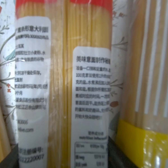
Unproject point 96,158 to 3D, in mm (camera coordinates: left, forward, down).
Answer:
(-8, 68, 47)

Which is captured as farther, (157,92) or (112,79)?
(112,79)

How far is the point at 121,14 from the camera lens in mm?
98

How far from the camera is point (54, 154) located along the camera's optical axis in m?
0.06

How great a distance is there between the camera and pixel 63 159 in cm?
6.3

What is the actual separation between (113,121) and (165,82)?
50mm

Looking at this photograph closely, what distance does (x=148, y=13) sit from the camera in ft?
0.25

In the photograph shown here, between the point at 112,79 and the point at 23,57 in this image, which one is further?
the point at 112,79

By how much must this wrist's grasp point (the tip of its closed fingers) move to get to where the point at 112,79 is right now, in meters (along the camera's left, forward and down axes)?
(-0.045, 0.005, -0.053)

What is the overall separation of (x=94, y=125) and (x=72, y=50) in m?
0.05

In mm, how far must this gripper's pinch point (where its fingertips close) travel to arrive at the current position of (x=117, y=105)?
58

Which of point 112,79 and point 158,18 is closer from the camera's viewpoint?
point 158,18

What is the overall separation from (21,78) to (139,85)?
8.5 cm

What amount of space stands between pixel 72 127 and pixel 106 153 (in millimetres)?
30

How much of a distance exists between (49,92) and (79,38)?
0.04 meters

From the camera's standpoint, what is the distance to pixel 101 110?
6.9 cm

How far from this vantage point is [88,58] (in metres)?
0.07

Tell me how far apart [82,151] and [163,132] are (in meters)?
0.05

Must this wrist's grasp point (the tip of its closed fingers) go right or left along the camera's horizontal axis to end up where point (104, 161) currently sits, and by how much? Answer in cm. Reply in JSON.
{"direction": "right", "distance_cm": 3.2}

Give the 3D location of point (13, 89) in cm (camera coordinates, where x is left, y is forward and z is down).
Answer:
(7.2, 8.5, 0.6)

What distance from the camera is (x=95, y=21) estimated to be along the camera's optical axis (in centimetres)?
6.8

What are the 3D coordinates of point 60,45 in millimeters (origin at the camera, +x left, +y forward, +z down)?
(16, 63, -25)

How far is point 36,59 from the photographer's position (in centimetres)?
6.0

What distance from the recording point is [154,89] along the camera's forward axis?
0.239 feet
